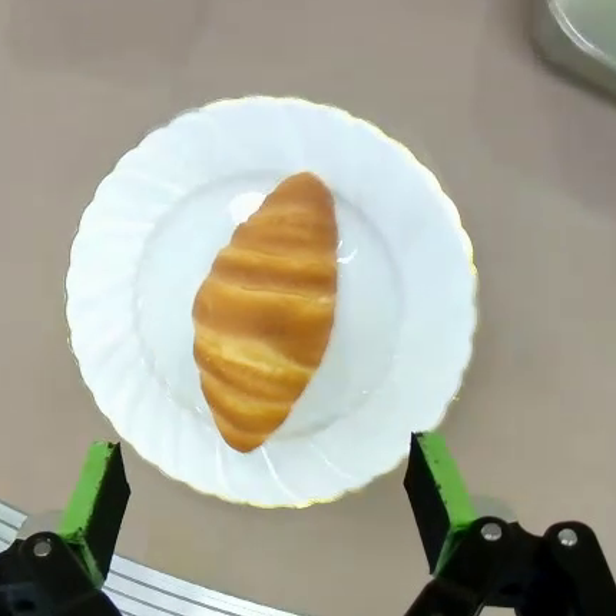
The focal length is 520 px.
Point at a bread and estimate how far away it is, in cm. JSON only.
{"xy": [267, 305], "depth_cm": 23.6}
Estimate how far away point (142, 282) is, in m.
0.28
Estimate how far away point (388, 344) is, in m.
0.27
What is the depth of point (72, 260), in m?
0.28
